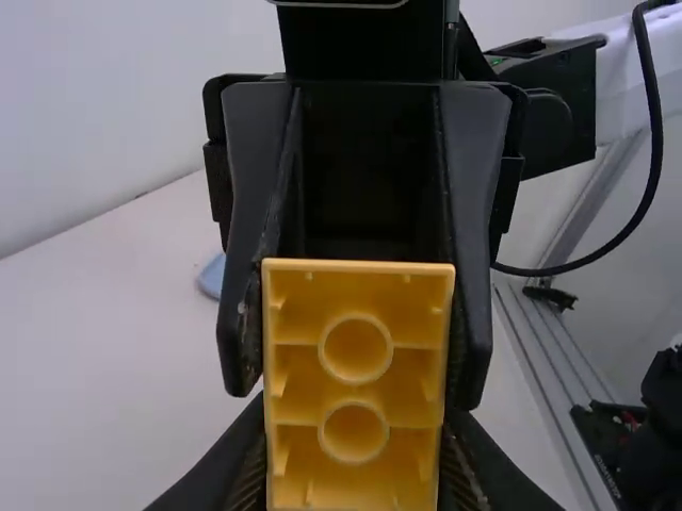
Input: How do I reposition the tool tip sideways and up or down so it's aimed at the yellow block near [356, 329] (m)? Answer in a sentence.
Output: Go 0.001 m to the right and 0.030 m up.
